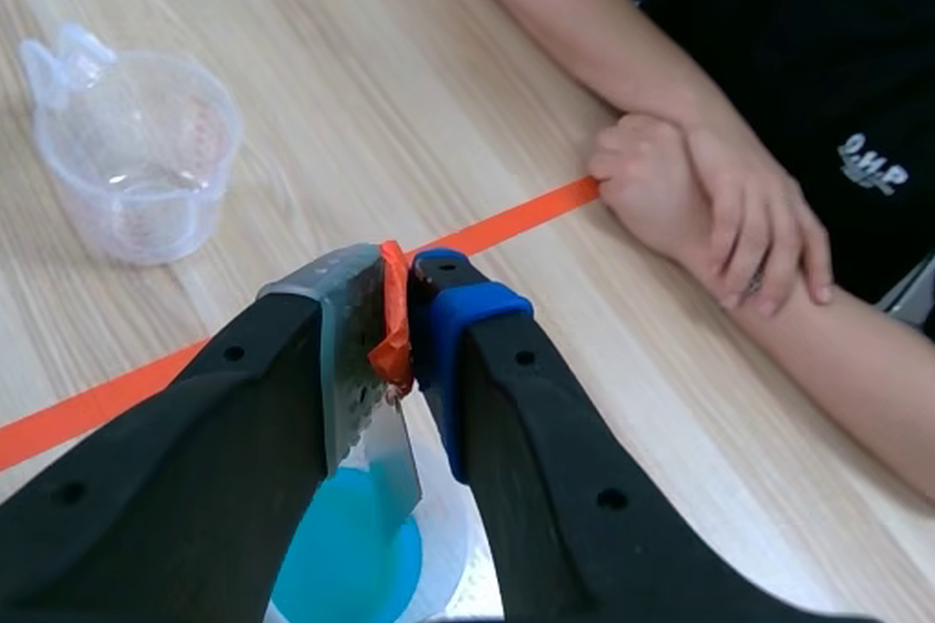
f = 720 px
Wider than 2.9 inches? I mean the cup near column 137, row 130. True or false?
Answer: true
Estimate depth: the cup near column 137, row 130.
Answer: Close to 40.6 centimeters.
